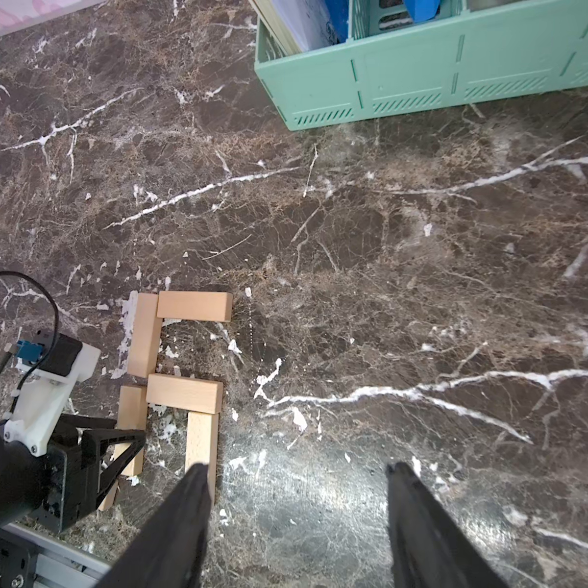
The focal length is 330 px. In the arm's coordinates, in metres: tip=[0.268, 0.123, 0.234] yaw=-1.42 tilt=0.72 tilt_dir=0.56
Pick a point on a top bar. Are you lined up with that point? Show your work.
Top bar: at (193, 306)
Going straight down, the gripper lands at: (378, 400)
Gap right in the image ≈ -0.197 m
Gap up in the image ≈ 0.088 m
Image right, in the arm's axes = (cos(yaw), sin(yaw)) = (cos(-1.42), sin(-1.42)) = (0.150, -0.989)
Image up, in the arm's axes = (-sin(yaw), cos(yaw)) = (0.989, 0.150)
Move = gap right × image right + gap up × image up = -0.197 × (0.150, -0.989) + 0.088 × (0.989, 0.150) = (0.057, 0.208) m
Target = tip + move = (0.268, 0.123) + (0.057, 0.208) = (0.325, 0.331) m
Distance to move = √(0.057² + 0.208²) = 0.216 m
Lined up (within 0.02 m)? 0.216 ≥ 0.02, so no
